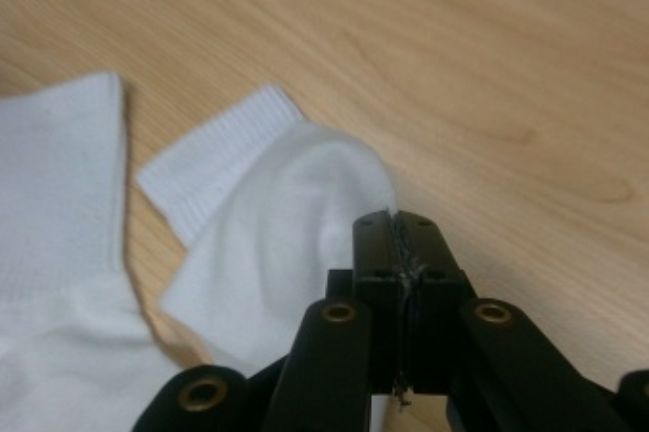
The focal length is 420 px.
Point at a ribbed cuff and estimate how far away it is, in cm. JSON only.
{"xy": [188, 180], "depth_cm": 16.9}
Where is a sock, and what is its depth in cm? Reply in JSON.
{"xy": [58, 366], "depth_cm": 14.8}
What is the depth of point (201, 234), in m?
0.15
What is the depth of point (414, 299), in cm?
7.8
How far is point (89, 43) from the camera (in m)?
0.21
